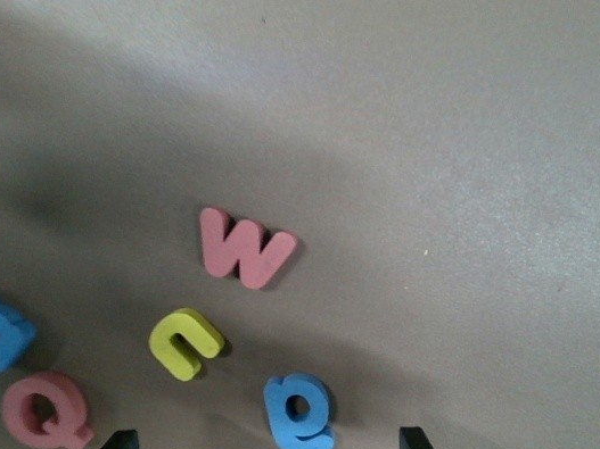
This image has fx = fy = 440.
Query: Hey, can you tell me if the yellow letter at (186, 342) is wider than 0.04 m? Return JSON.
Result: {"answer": false}
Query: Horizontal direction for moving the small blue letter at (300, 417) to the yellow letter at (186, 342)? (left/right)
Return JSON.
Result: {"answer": "left"}
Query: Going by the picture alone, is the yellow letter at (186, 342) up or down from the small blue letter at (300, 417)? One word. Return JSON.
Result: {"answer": "up"}
